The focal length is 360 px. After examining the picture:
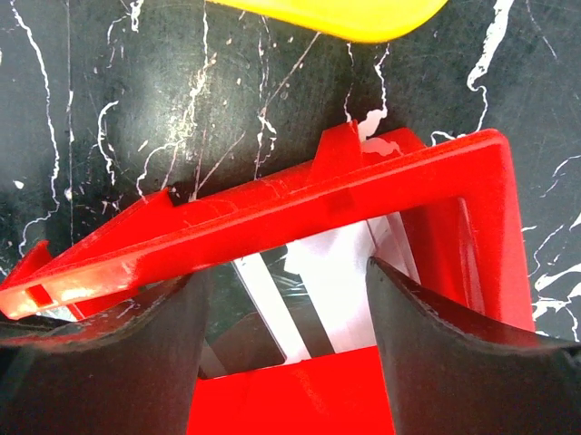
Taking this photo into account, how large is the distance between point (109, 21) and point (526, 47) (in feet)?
0.523

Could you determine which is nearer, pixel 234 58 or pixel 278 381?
pixel 234 58

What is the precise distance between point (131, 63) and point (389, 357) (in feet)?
0.496

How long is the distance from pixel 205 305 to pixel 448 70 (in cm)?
12.9

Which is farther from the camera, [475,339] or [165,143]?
[165,143]

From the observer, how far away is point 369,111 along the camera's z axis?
14.2 cm

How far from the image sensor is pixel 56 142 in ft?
0.545

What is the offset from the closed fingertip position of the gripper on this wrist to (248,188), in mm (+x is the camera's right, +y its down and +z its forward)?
(-18, -34, 6)

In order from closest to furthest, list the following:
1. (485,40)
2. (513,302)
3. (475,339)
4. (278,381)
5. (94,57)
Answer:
(475,339) → (513,302) → (485,40) → (94,57) → (278,381)

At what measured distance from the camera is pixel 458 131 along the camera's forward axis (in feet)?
0.462

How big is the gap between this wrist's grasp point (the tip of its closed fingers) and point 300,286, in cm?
3.6

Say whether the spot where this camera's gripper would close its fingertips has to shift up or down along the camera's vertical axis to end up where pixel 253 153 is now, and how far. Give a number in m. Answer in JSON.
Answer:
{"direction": "up", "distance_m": 0.049}

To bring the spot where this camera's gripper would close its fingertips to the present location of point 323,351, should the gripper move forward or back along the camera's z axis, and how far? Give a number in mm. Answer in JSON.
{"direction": "forward", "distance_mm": 51}

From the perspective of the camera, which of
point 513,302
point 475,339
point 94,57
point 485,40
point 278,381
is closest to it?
point 475,339

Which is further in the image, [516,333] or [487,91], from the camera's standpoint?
[487,91]

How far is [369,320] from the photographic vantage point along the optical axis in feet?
0.613

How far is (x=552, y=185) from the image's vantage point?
5.68 inches

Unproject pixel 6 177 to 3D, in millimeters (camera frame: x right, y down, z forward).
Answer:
(-145, -22, 178)

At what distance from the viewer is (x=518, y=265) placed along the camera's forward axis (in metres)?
0.092

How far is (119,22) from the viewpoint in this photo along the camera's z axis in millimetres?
141

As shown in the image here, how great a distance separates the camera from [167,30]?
14.0 centimetres

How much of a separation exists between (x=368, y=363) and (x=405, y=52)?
5.98 inches

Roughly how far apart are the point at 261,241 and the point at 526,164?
0.382 ft

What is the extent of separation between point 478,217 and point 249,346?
15.7 cm

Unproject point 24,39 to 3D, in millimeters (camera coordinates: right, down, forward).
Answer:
(-113, -77, 148)

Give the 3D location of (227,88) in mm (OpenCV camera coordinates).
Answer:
(-27, -55, 146)

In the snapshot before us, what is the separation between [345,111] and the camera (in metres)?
0.143
